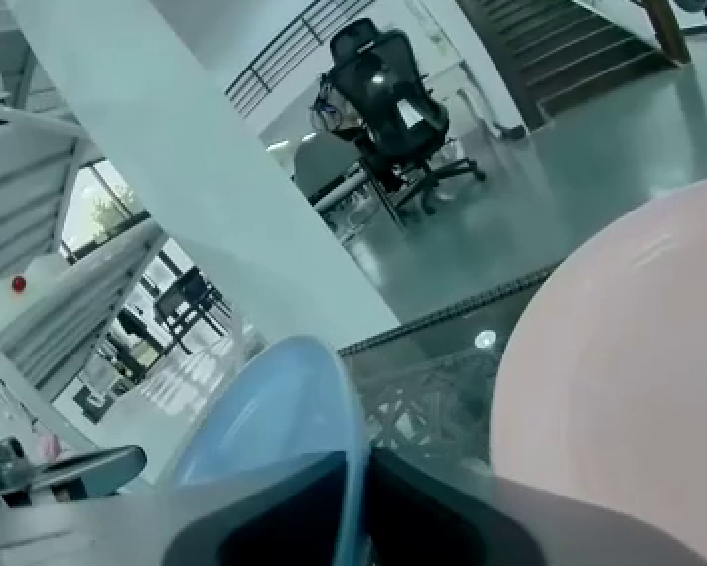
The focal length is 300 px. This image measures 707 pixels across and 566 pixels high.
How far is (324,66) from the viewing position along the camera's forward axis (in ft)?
16.300

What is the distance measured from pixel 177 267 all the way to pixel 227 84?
3.960 metres

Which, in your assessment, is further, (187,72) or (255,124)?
(255,124)

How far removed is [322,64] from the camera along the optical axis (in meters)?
4.966

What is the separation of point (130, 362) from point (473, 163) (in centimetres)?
540.0

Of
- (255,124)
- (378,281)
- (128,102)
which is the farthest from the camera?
(255,124)

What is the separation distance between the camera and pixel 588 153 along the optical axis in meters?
1.099

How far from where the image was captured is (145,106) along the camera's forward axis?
1.684 ft

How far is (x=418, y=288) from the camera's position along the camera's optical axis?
115.4 cm

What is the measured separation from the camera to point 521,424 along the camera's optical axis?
11.7 cm

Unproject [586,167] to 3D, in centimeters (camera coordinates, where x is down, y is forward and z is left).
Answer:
(-50.1, 102.8, -97.2)

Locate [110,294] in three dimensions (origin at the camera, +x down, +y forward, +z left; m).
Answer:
(0.031, 0.916, 0.879)

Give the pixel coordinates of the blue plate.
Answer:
(265, 425)

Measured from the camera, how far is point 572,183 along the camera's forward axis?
1.012 m

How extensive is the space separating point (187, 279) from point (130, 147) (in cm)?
275.5

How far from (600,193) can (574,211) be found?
0.418ft

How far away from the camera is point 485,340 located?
0.212m

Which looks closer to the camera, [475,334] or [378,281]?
[475,334]
